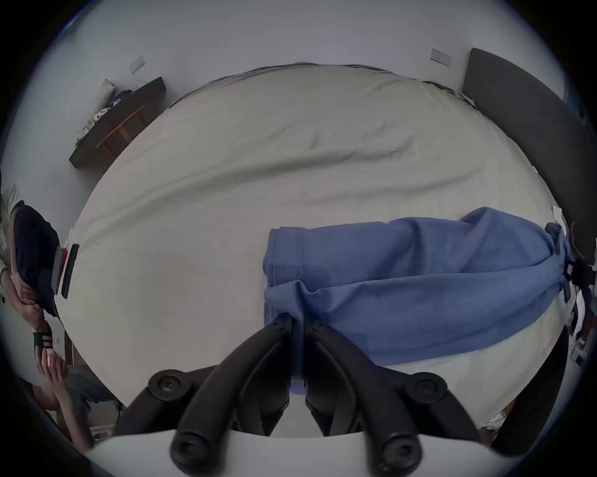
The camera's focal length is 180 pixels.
1. Identify whichever of the point at [210, 177] and the point at [362, 202] lies farther from the camera.
The point at [210, 177].
2. Measure the straight-line distance from the point at [210, 177] to the point at [328, 173].
16.2 centimetres.
3. Which one is closer up, the point at [357, 168] or the point at [415, 133]?
The point at [357, 168].
4. what depth is the point at [215, 215] at
18.7 centimetres.
5. What is the depth value of the point at [305, 212]?
17.6 centimetres.
6. Let me know whether the point at [328, 173] is farther from the camera than 30 centimetres. Write 1 for yes and 0 for no.
0
